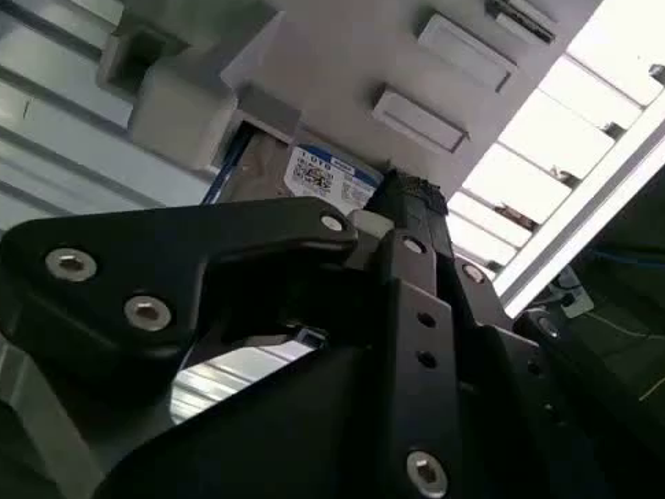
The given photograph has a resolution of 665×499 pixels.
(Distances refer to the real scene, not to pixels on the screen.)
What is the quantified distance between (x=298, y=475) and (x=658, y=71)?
32.8 cm

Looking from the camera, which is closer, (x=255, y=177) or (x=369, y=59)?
(x=255, y=177)

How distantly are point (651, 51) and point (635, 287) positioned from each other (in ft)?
3.974

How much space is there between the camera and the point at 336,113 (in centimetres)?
31.8

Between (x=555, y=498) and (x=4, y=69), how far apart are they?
1.213 ft

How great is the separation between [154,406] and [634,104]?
32.8 centimetres

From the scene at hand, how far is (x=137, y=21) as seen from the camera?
0.300 metres

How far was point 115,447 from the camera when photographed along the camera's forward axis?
0.216 feet

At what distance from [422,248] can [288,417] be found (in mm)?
61

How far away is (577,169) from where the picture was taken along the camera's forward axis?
33.4cm

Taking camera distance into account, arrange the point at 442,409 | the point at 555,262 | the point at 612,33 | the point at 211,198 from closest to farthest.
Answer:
the point at 442,409, the point at 211,198, the point at 612,33, the point at 555,262

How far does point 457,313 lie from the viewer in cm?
11.4

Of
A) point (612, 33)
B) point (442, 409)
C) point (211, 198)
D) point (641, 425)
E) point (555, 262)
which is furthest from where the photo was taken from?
point (555, 262)

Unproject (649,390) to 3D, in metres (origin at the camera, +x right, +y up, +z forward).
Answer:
(0.948, -0.422, 1.564)

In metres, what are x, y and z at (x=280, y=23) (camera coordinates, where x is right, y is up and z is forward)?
(-0.028, 0.122, 0.294)

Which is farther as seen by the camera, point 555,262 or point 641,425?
point 555,262

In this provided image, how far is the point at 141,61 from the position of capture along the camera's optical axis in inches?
11.63

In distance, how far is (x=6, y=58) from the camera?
0.326 meters

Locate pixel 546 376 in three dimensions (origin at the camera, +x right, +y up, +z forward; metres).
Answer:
(0.037, -0.022, 0.092)

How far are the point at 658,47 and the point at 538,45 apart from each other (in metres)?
0.082

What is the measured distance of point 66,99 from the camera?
33.7 centimetres

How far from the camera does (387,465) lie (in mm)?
62

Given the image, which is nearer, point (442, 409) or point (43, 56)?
point (442, 409)
